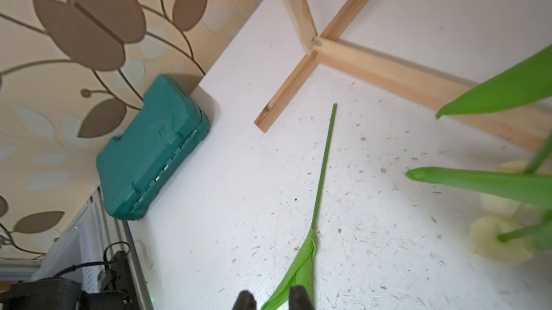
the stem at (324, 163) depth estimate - 11.6 inches
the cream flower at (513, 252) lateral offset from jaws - 7.6 inches right
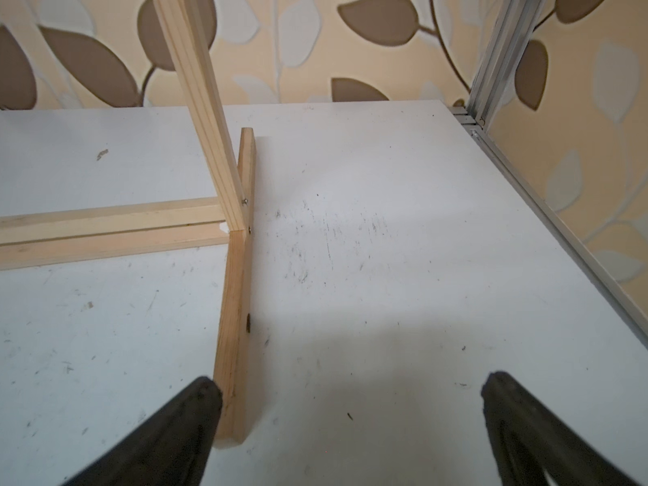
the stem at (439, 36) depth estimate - 14.1 inches
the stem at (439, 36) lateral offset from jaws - 4.6 inches right
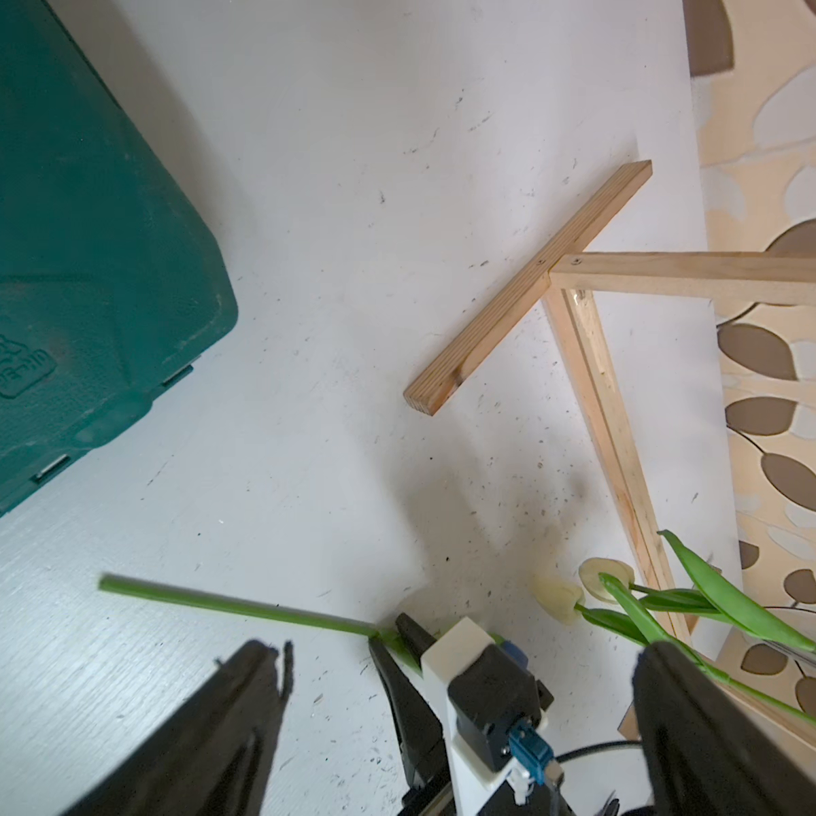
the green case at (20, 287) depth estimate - 5.1 inches
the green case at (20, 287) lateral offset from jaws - 5.0 inches left
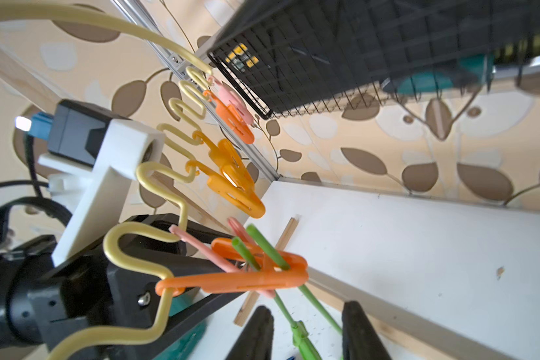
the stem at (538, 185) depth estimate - 12.3 inches
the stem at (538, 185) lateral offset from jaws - 13.0 inches right
